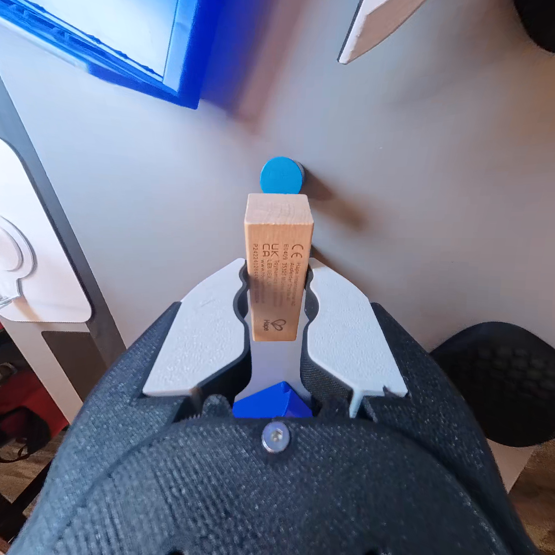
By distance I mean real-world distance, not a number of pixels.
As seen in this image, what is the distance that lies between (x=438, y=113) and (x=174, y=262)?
280 millimetres

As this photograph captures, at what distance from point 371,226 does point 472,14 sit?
0.490 feet

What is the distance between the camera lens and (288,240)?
10.4 cm

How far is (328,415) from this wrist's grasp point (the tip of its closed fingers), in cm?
9.8

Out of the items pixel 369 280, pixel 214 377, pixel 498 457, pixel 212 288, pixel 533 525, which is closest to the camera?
pixel 214 377

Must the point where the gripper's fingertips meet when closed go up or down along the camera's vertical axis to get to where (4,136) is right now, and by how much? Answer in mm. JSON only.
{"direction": "up", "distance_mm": 134}

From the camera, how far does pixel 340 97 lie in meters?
0.184

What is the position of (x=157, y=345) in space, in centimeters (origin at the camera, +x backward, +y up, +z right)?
(-7.5, -2.2, -3.9)

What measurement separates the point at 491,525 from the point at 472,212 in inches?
9.19

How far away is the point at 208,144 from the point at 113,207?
12.8cm

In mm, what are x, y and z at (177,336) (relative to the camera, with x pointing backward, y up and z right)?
(-78, -20, -34)

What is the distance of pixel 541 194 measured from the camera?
0.628ft

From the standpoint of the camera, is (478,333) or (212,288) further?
(478,333)

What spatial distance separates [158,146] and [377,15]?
0.197m

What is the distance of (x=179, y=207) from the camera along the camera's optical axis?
0.240m

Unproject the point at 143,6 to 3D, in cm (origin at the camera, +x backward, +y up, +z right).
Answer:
(-17.6, 20.5, -10.2)

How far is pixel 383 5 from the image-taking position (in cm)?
9.1

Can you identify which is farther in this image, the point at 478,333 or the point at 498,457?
the point at 498,457

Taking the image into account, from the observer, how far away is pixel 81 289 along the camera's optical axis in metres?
0.299

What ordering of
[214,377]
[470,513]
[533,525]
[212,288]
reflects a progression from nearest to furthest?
1. [470,513]
2. [214,377]
3. [212,288]
4. [533,525]

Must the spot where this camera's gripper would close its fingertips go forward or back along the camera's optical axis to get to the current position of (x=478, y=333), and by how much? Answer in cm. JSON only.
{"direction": "forward", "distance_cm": 9.5}

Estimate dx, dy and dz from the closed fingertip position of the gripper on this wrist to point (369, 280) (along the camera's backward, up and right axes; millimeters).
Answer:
(-100, -12, 97)

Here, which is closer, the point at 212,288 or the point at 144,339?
the point at 144,339

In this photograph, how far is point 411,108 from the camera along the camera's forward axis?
0.593 ft

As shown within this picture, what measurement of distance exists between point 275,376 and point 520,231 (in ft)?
0.996

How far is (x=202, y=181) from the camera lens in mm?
227

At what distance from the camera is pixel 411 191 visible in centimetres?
20.5
